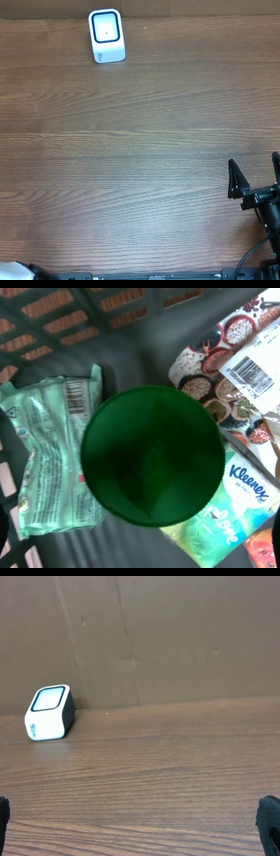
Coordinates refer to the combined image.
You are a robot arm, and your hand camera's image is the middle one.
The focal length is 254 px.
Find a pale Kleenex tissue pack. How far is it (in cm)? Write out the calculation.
Location: (249, 486)
Edge pixels: (185, 550), (258, 471)
Size in the image = √((258 − 185)² + (550 − 471)²) = 108 px
Actual size ≈ 7.2 cm
Distance = focal length × actual size / size in the image = 254 × 7.2 / 108 = 16.9 cm
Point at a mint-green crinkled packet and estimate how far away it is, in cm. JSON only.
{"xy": [43, 467], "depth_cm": 18.7}
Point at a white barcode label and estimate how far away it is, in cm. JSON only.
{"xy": [277, 364], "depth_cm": 15.1}
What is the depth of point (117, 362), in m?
0.192
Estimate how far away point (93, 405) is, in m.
0.180
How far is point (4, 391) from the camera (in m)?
0.189
